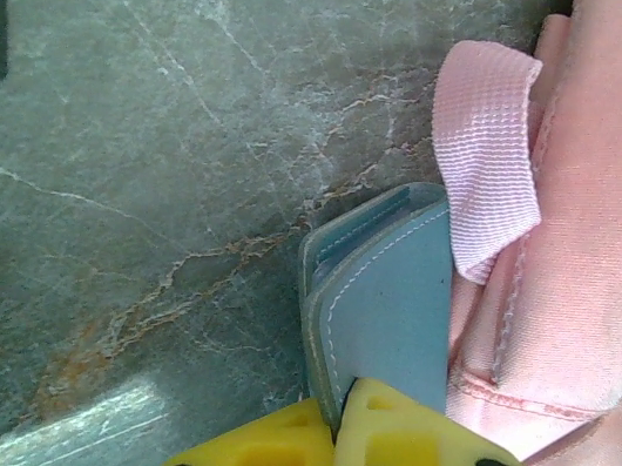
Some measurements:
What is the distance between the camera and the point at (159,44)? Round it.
8 cm

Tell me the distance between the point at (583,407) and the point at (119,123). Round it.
13 cm

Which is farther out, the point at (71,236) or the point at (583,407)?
the point at (583,407)

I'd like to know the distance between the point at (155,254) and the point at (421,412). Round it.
6 cm

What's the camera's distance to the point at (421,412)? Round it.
7 cm

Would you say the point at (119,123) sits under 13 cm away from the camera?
yes

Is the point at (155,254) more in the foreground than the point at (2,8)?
no

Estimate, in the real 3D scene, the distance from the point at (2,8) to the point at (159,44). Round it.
2 cm

